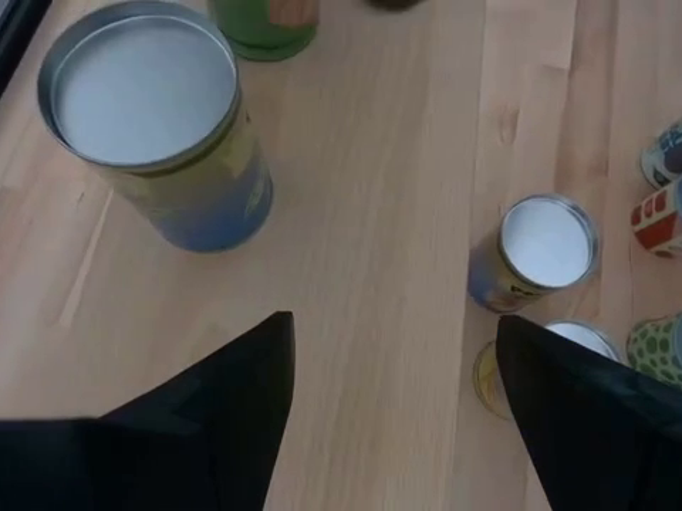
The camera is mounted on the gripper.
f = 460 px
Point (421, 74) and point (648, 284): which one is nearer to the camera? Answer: point (421, 74)
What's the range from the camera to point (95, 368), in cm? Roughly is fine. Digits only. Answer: 23
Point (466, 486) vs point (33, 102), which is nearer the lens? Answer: point (466, 486)
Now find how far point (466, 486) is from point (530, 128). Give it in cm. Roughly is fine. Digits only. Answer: 32
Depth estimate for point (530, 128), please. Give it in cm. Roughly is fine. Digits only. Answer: 43
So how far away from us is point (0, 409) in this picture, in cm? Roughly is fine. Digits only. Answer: 36
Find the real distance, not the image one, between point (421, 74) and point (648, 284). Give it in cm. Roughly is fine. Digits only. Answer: 29
